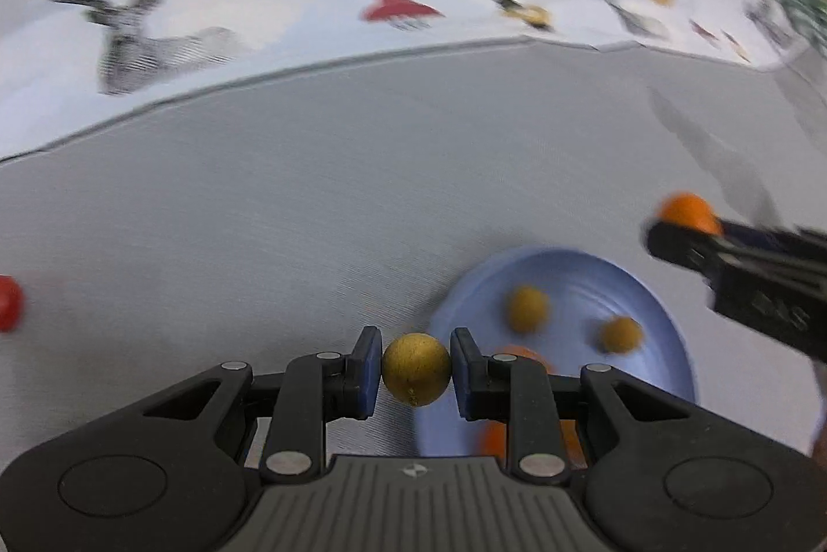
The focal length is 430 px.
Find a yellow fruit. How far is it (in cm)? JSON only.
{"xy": [416, 369], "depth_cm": 13.0}
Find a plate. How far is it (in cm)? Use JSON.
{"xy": [656, 310], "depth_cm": 26.8}
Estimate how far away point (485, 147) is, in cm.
32.3
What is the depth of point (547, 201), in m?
0.315
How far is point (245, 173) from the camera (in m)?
0.262
